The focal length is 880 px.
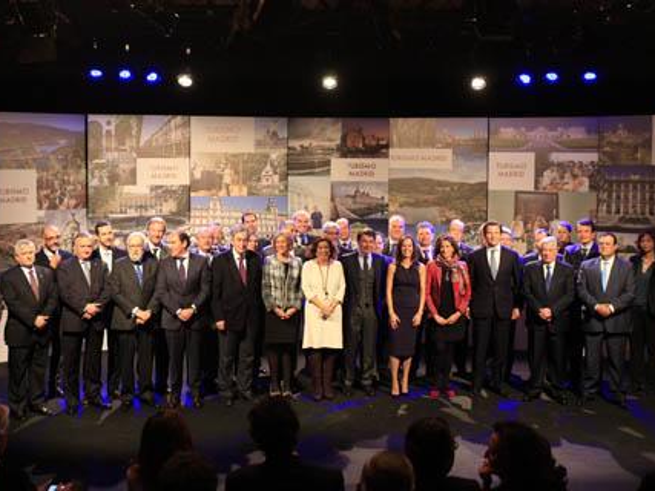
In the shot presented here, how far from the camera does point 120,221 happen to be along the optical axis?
35.9 ft

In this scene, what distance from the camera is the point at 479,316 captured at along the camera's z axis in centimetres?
874

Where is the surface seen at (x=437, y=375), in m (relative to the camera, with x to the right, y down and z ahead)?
(1.09, 1.28, 8.73)

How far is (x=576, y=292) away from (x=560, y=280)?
23 centimetres

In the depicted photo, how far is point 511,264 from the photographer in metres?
8.74

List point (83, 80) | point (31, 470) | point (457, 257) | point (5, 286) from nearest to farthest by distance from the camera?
point (31, 470) < point (5, 286) < point (457, 257) < point (83, 80)

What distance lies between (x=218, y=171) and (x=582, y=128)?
4654 mm

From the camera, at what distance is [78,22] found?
9.28 meters

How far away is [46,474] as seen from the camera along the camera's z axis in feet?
20.4

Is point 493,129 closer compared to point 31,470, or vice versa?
point 31,470

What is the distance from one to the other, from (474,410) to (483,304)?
1.10 meters

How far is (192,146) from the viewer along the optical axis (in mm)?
11162

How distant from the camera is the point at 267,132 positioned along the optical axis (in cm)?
1136

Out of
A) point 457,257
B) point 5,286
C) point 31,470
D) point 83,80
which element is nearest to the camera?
point 31,470

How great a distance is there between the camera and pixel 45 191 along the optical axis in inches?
412

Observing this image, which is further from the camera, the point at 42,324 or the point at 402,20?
the point at 402,20

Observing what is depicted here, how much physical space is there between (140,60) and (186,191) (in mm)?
2024

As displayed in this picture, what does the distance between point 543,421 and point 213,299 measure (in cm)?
321

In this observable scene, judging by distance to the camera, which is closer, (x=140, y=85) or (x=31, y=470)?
(x=31, y=470)

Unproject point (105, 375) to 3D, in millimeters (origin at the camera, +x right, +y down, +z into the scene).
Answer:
(-2477, 1445, 9632)

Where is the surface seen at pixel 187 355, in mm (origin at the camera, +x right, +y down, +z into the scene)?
(-1320, 1038, 8219)

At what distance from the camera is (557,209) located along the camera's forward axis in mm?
11397

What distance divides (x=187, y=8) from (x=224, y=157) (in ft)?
7.74
